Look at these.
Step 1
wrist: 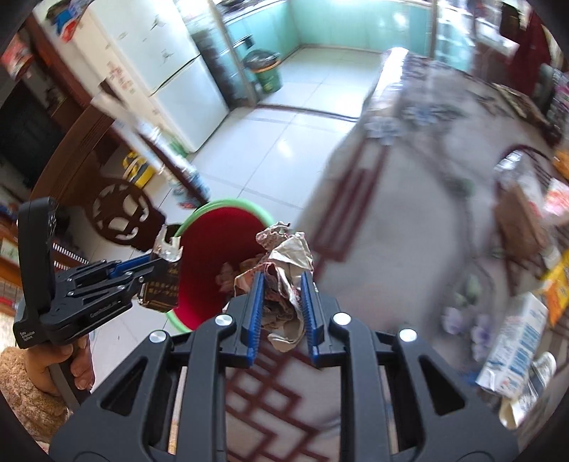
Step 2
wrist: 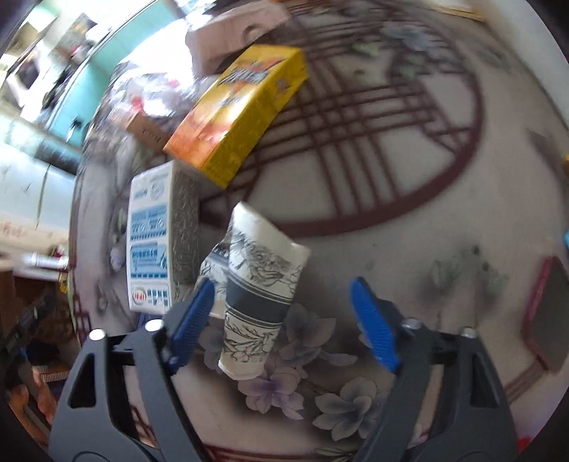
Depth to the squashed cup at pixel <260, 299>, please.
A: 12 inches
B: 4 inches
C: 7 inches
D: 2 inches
B

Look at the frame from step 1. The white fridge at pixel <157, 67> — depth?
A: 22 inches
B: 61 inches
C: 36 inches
C

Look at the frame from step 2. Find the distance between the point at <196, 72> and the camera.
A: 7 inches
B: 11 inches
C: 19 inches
A

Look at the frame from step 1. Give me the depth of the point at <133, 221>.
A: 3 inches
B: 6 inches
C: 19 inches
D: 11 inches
C

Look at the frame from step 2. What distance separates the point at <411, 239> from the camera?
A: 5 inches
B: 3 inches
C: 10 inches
A

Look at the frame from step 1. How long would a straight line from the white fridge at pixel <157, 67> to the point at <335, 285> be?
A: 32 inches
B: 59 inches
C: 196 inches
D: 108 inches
B

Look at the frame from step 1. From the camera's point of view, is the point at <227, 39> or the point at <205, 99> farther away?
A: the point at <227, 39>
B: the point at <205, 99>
B

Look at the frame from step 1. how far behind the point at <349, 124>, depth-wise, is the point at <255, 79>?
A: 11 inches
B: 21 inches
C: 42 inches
A

